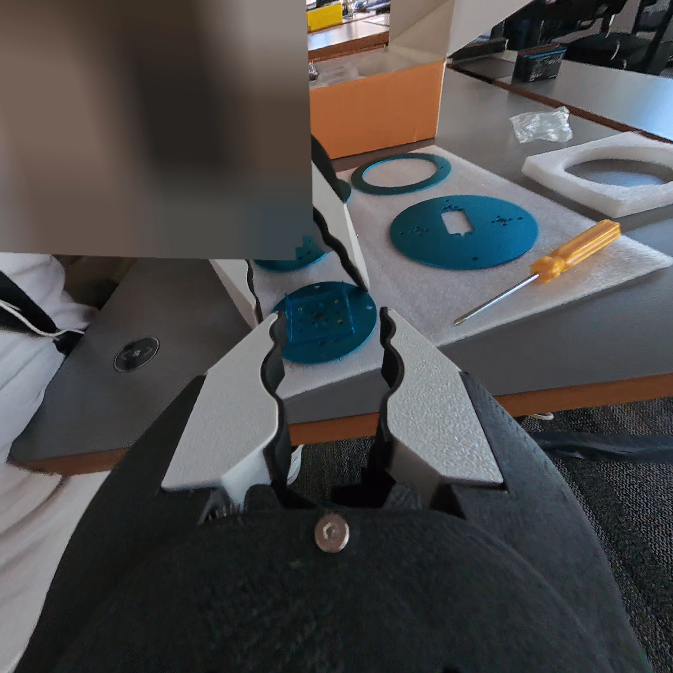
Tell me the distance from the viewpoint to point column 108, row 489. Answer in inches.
2.4 inches.
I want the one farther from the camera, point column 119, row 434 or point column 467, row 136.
Point column 467, row 136.
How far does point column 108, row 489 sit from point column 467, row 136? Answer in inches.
20.5 inches.
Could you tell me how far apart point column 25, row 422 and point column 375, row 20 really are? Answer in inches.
98.1 inches.
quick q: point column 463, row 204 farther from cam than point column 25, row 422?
Yes.
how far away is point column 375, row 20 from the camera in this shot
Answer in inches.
66.3 inches.
